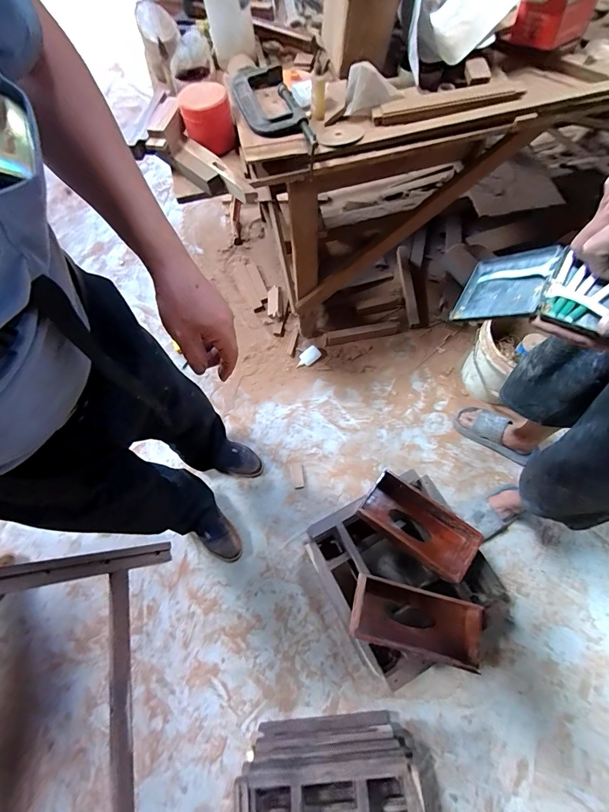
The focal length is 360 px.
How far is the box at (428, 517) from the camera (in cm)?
88.6
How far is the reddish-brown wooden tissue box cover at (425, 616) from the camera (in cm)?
80.7
